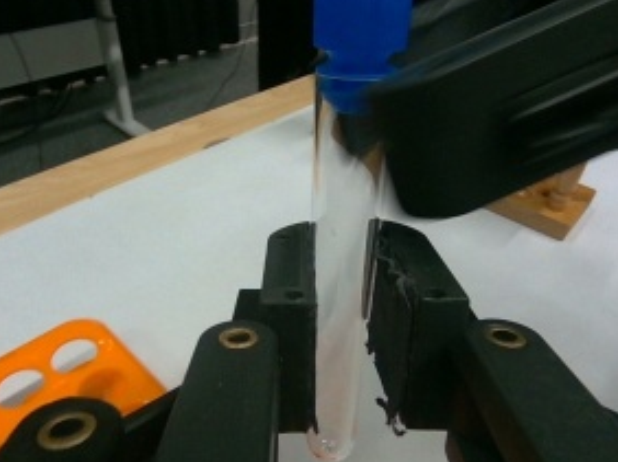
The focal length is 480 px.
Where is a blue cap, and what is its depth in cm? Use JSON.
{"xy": [360, 12], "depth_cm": 6.1}
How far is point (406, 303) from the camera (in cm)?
7.8
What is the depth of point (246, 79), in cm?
228.9
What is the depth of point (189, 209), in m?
0.36
